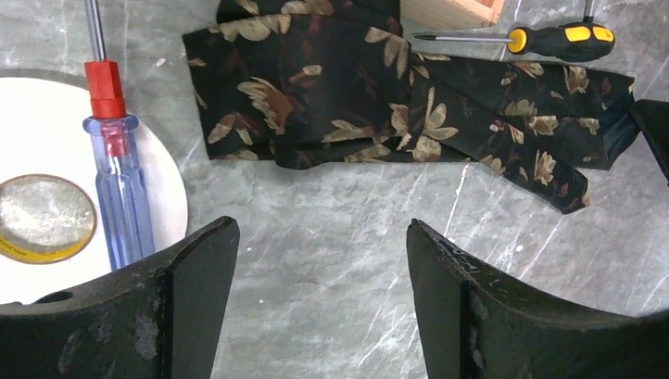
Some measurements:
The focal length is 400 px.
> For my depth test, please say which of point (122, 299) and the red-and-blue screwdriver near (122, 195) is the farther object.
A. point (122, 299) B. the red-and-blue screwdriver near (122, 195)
B.
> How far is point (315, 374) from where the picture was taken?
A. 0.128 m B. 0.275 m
B.
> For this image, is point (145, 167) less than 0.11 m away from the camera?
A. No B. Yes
A.
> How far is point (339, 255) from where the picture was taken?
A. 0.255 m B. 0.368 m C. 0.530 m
A.
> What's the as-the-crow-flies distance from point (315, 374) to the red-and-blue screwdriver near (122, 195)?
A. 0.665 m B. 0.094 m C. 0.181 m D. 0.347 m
C.
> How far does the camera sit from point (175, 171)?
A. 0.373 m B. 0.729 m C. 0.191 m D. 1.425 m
C.
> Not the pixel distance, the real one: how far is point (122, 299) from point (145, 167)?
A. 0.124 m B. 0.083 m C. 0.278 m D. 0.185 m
A.
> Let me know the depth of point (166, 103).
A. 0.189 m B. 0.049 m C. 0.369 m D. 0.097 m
A.
